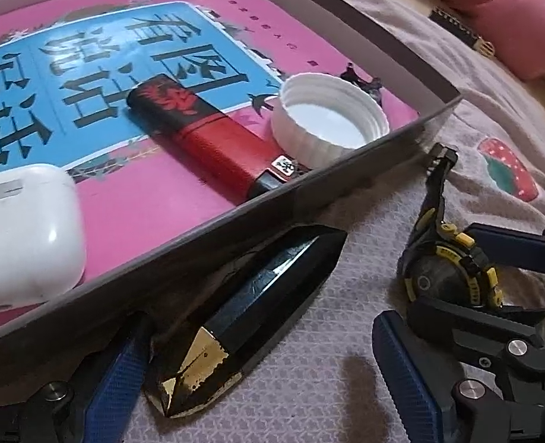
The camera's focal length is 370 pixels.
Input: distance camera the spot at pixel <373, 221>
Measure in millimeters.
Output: 159
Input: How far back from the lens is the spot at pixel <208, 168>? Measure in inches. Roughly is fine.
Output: 5
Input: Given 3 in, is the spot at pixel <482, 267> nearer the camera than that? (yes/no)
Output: No
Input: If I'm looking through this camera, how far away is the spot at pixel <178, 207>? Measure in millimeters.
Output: 124
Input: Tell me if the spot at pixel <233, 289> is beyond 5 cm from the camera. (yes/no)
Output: Yes
